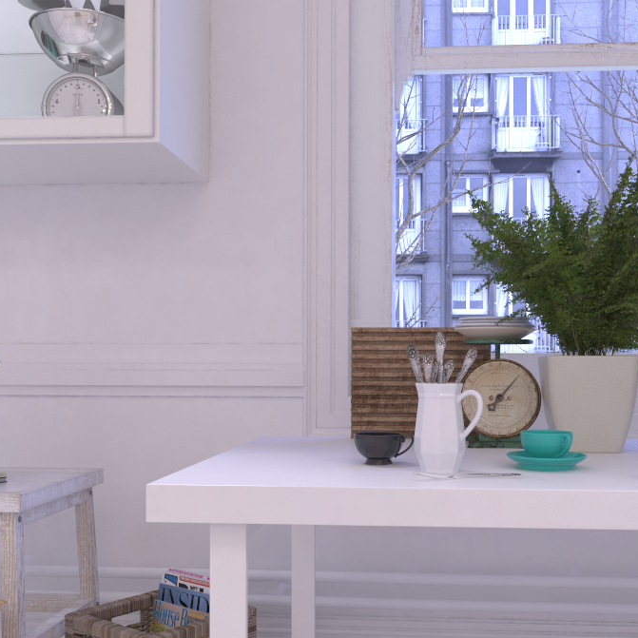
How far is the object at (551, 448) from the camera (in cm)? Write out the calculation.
Endpoints: (507, 455), (585, 455)
True span ≈ 12.0 cm
Span in pixels = 585 − 507 = 78 px
Focal length ≈ 840 px
Distance = focal length × true span / span in pixels = 840 × 12.0 / 78 = 129.2 cm
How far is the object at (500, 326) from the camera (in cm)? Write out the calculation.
Endpoints: (454, 328), (535, 328)
True span ≈ 16.1 cm
Span in pixels = 535 − 454 = 81 px
Distance = focal length × true span / span in pixels = 840 × 16.1 / 81 = 167.0 cm
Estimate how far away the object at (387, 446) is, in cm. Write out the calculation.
Endpoints: (354, 442), (413, 443)
True span ≈ 9.3 cm
Span in pixels = √((413 − 354)² + (443 − 442)²) = 59 px
Distance = focal length × true span / span in pixels = 840 × 9.3 / 59 = 132.4 cm
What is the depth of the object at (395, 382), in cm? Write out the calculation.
Endpoints: (350, 357), (491, 357)
True span ≈ 29.9 cm
Span in pixels = 491 − 350 = 141 px
Distance = focal length × true span / span in pixels = 840 × 29.9 / 141 = 178.1 cm
